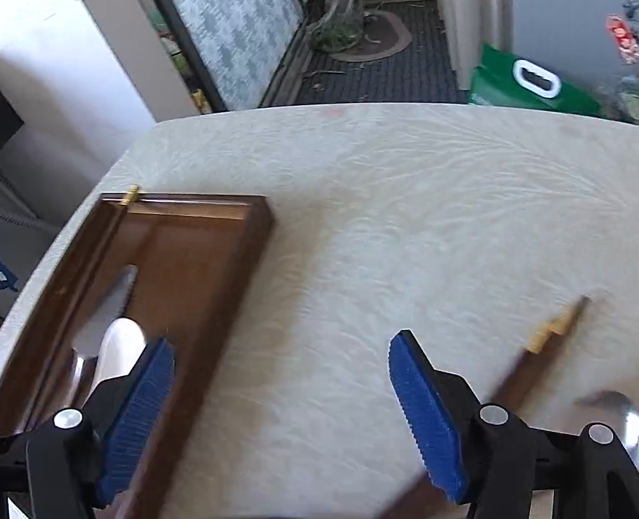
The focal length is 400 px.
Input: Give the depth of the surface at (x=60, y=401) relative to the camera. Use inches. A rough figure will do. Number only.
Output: 9
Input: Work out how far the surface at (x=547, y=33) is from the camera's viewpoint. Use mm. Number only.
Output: 586
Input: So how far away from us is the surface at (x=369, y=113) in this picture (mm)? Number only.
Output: 344
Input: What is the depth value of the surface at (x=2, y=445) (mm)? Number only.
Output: 62
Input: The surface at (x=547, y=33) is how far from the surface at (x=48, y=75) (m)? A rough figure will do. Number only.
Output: 1.01
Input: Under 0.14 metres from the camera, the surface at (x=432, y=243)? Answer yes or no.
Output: no
